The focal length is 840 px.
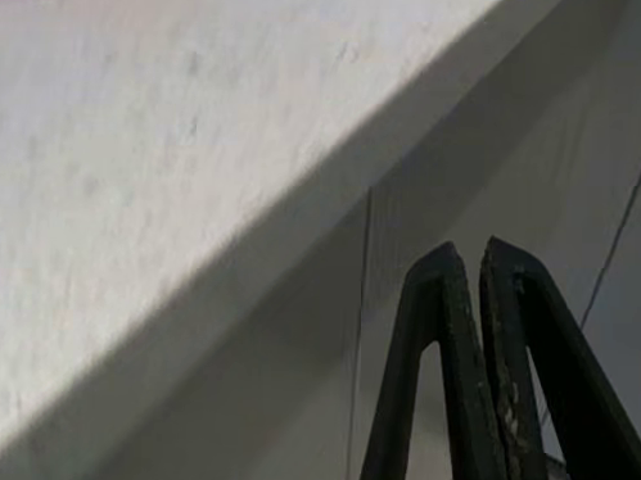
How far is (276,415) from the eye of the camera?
1.330 ft

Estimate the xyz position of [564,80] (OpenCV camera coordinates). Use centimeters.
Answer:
(17.2, -11.2, 58.8)

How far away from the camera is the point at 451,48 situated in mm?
302

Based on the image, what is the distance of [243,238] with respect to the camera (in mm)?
236

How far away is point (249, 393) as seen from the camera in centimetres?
36.3

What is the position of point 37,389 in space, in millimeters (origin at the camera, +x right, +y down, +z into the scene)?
(-64, 35, 195)

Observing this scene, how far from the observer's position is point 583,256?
2.662 ft

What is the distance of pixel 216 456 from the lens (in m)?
0.365

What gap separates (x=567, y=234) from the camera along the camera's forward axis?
80.4 cm

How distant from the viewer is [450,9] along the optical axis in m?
0.313

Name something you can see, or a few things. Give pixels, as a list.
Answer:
- pale countertop (93, 179)
